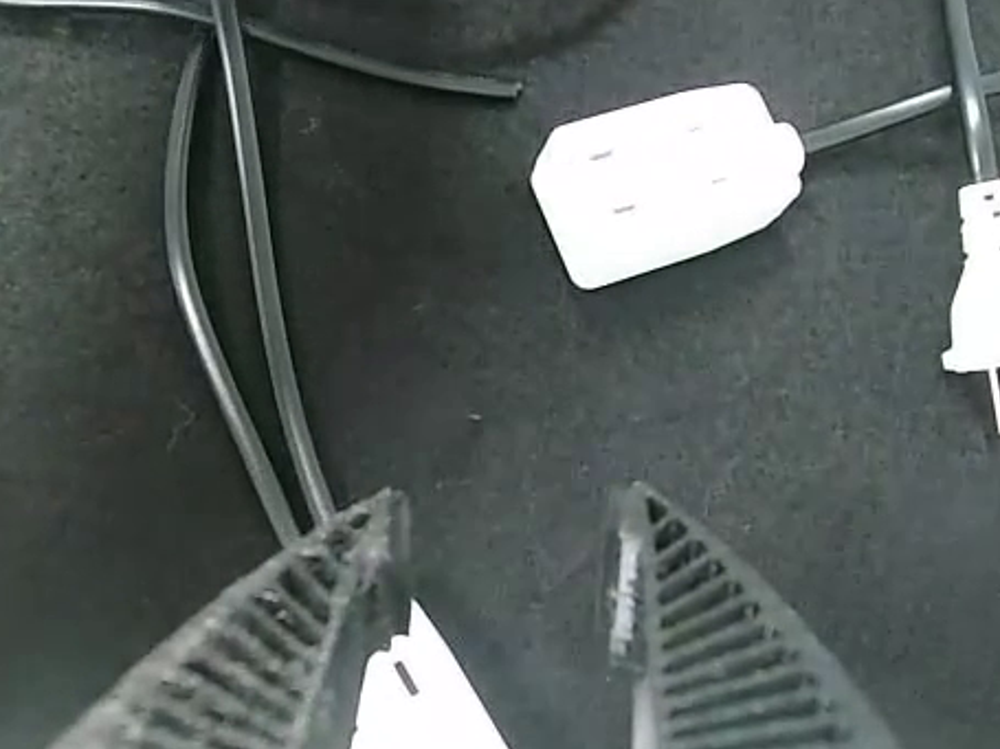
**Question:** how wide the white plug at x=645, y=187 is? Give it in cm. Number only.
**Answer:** 3.2

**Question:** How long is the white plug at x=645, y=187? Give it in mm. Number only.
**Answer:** 55

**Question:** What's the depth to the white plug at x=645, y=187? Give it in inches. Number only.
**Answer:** 7.7

